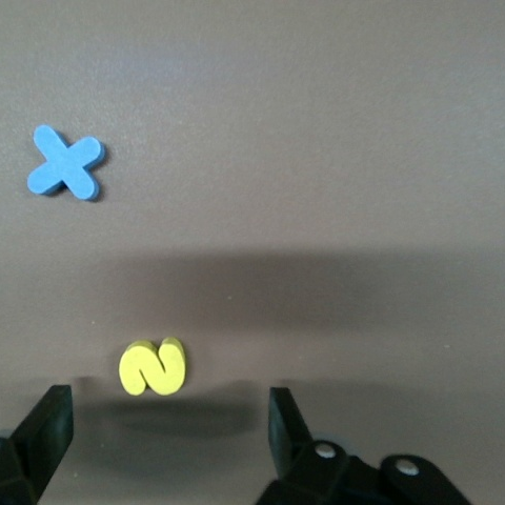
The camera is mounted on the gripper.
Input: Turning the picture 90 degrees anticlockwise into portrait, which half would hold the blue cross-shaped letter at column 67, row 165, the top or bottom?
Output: bottom
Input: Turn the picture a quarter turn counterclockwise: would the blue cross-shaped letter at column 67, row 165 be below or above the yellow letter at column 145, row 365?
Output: below
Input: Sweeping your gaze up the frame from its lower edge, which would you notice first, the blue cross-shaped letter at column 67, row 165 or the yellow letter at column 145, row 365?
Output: the yellow letter
